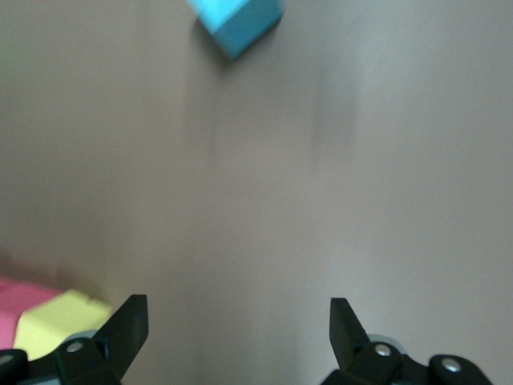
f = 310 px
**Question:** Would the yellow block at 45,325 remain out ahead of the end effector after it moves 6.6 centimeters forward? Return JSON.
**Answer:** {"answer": true}

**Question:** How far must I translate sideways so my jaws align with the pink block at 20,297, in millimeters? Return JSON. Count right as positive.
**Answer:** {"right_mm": -263}

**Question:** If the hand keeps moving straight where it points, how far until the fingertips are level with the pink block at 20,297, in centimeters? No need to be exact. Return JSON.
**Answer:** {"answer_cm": 18}

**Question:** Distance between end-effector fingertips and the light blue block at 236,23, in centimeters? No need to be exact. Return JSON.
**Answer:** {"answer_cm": 22}

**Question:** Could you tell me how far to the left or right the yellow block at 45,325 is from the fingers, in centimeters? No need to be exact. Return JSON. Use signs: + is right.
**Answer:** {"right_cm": -21}

